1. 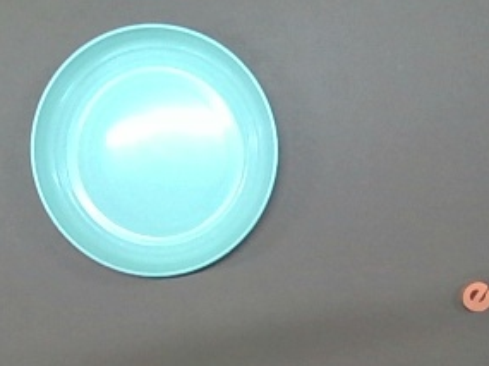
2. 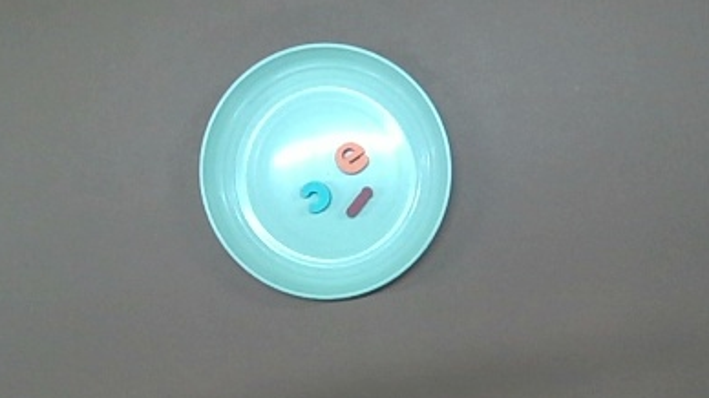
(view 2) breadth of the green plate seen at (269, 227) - 20 cm
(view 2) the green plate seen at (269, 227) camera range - 57 cm
